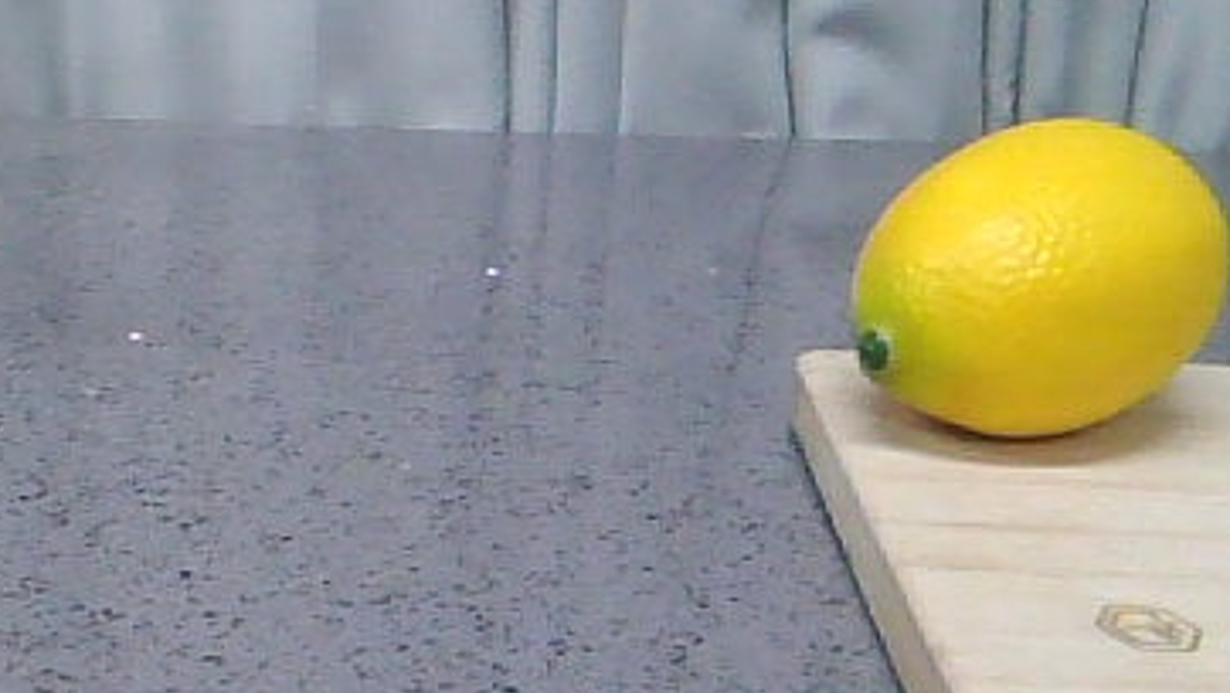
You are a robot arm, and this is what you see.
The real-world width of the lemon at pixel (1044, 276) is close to 7.7 centimeters.
